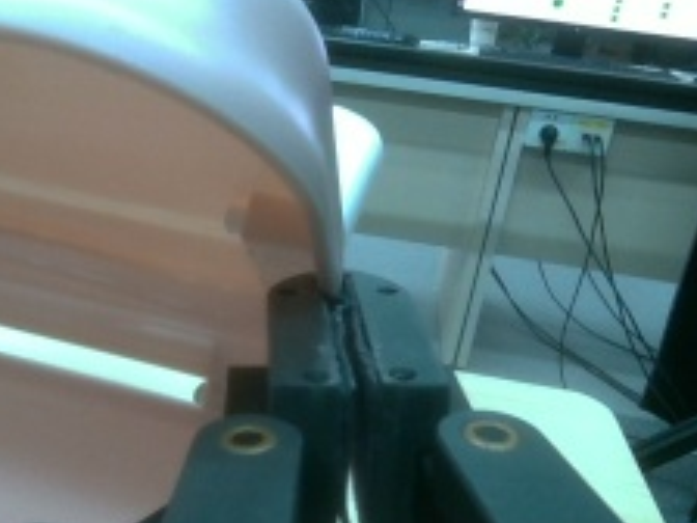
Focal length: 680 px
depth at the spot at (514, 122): 1.49 metres
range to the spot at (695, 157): 1.44 metres
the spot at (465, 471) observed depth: 0.07 metres
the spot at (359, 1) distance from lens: 1.87 metres
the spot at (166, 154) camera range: 0.16 metres
